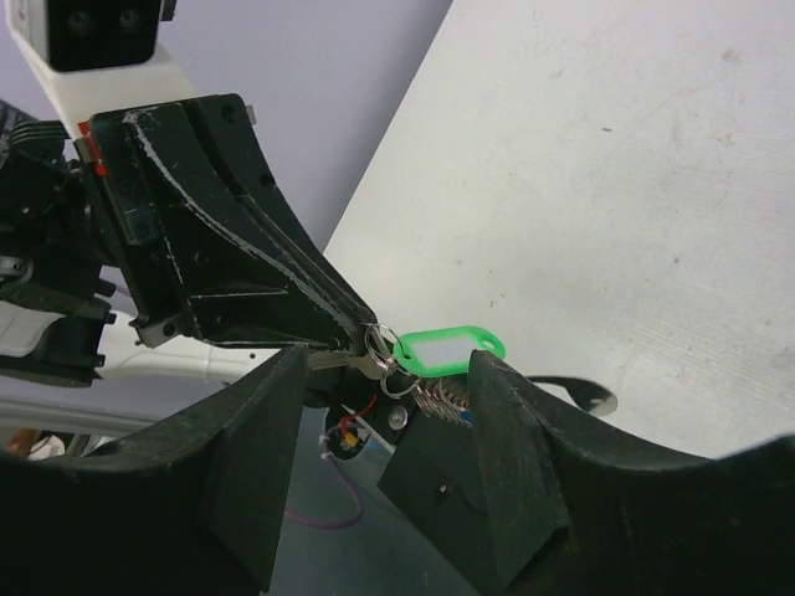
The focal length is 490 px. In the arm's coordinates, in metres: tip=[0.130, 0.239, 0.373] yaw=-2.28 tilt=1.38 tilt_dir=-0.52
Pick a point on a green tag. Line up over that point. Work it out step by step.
Green tag: at (431, 354)
Going straight down, the gripper lands at: (692, 461)
Error right in the picture ≈ -0.008 m
Error up in the picture ≈ 0.011 m
Picture right, in the arm's axes = (cos(yaw), sin(yaw)) = (cos(-2.28), sin(-2.28)) = (-0.651, -0.759)
Picture up, in the arm's axes = (-sin(yaw), cos(yaw)) = (0.759, -0.651)
Move = error right · picture right + error up · picture up = -0.008 · (-0.651, -0.759) + 0.011 · (0.759, -0.651) = (0.014, -0.001) m
New position = tip + move = (0.130, 0.239) + (0.014, -0.001) = (0.144, 0.238) m
Distance to move = √(0.014² + (-0.001)²) = 0.014 m
Lined up to begin with (within 0.02 m)? 0.014 < 0.02, so yes
